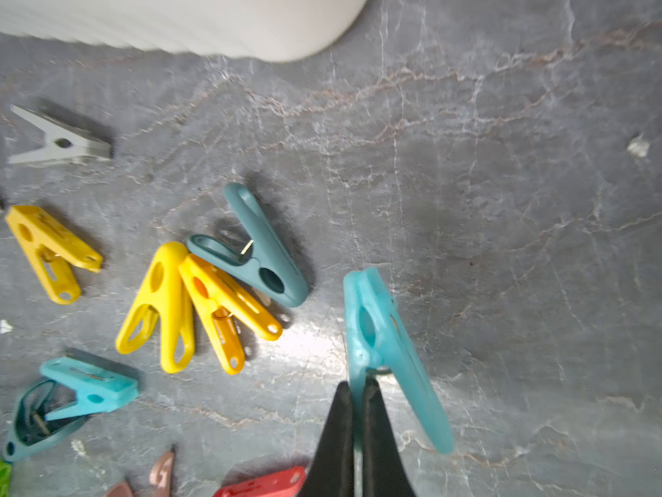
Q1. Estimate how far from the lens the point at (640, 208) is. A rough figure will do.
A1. 9 centimeters

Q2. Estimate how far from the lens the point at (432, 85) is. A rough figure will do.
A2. 11 centimeters

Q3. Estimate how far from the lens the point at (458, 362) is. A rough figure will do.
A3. 12 centimeters

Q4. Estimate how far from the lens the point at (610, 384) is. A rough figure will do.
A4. 10 centimeters

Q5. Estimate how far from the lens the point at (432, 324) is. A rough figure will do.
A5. 12 centimeters

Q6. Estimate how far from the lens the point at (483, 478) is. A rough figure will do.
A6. 12 centimeters

